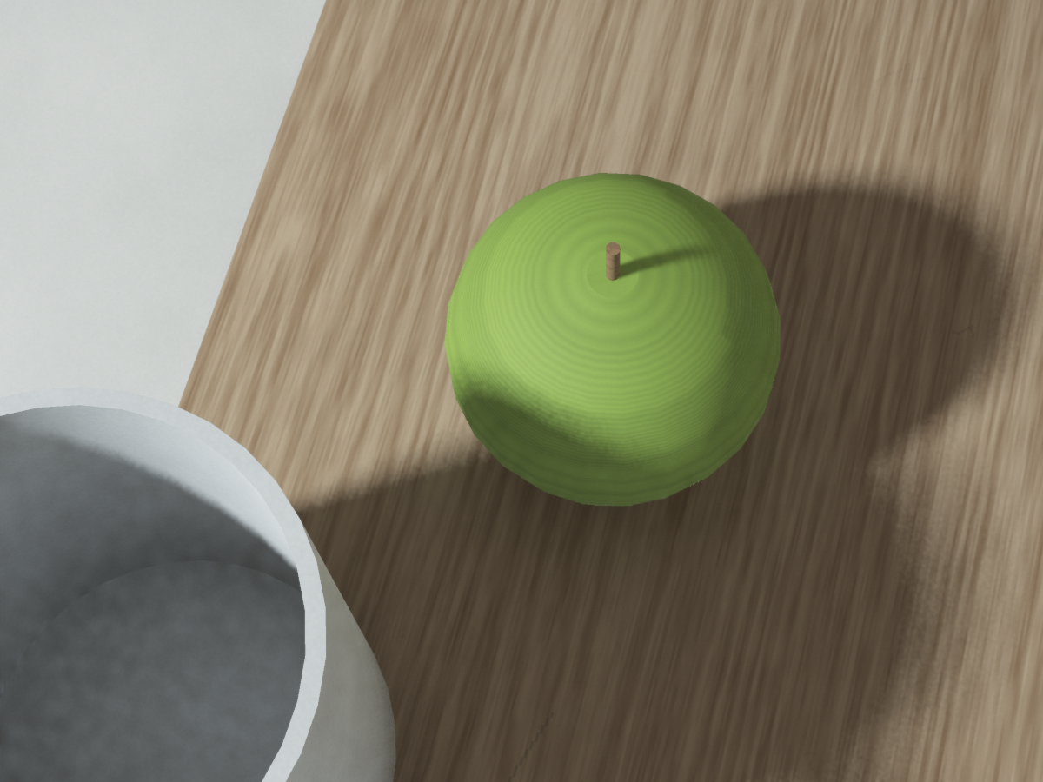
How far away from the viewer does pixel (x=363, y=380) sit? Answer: I'd say 37cm.
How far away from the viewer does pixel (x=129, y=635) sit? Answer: I'd say 34cm.
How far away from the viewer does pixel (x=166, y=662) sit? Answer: I'd say 34cm.
